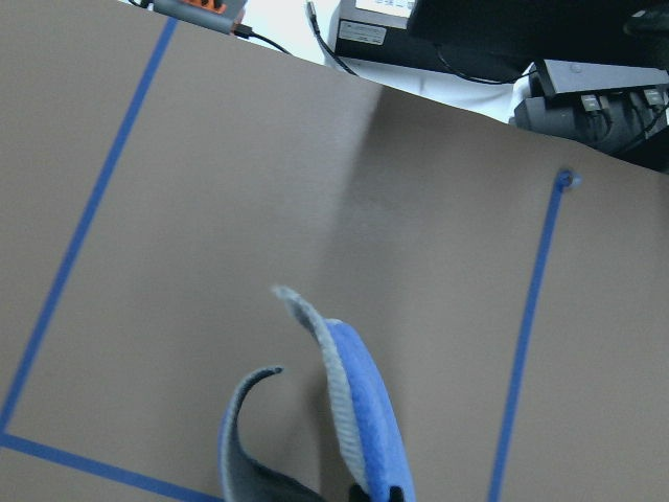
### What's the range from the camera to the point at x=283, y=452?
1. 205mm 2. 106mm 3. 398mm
3

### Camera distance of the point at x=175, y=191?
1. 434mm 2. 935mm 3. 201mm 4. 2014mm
1

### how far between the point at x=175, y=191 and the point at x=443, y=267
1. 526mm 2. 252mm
2

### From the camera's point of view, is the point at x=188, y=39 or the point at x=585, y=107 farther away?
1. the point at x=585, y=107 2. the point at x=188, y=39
1

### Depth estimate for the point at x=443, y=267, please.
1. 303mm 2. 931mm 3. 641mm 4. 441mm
4

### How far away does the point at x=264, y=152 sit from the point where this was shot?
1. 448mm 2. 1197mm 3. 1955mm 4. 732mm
1

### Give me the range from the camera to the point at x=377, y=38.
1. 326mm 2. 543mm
2

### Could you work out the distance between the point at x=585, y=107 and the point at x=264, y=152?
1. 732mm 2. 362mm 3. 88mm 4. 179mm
2

